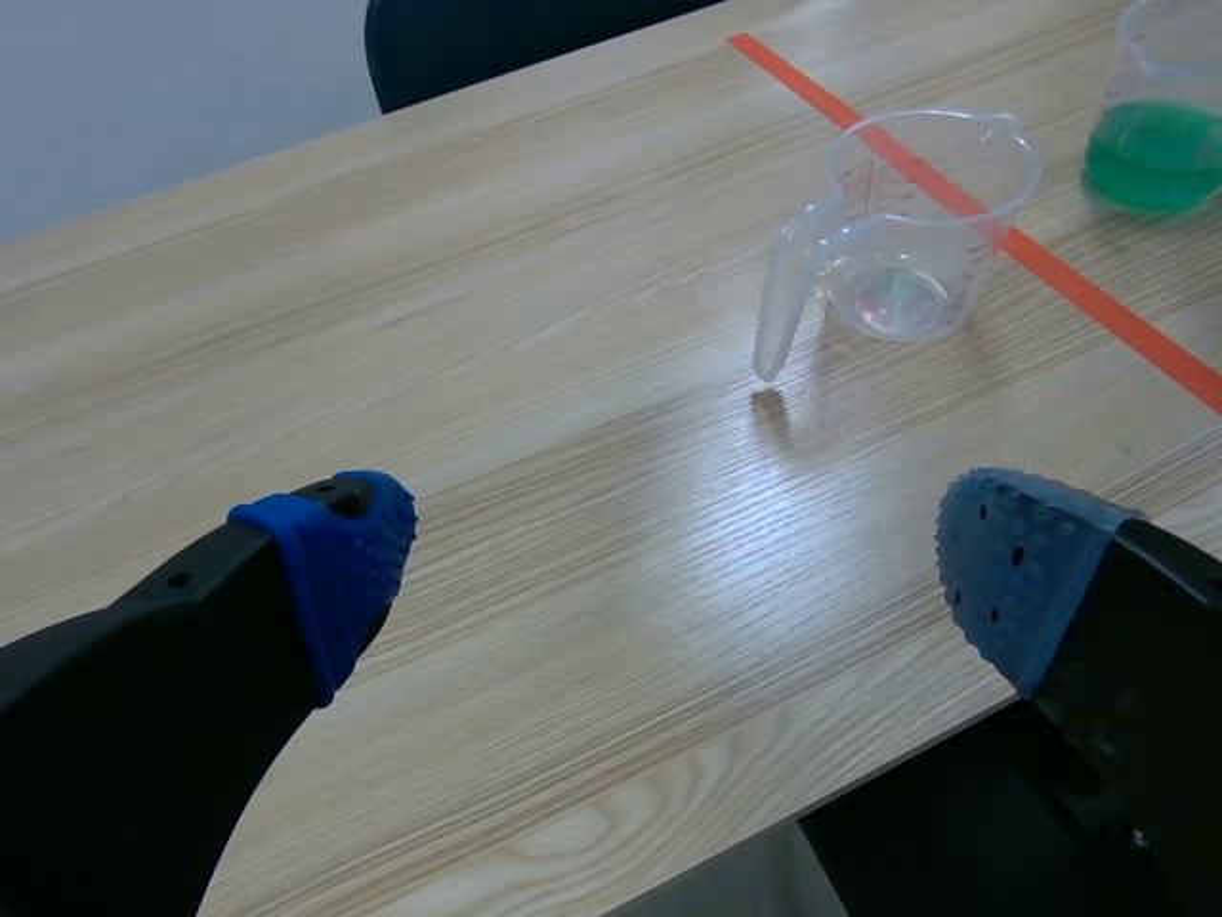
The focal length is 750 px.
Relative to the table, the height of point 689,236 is 0mm.
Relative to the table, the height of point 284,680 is 207mm.
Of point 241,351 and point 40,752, point 40,752 is higher.
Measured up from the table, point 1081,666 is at 199mm.
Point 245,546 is 221mm above the table.
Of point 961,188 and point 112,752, point 961,188 is lower.
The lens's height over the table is 290mm.
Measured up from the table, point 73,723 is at 232mm.
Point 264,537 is 220mm above the table.
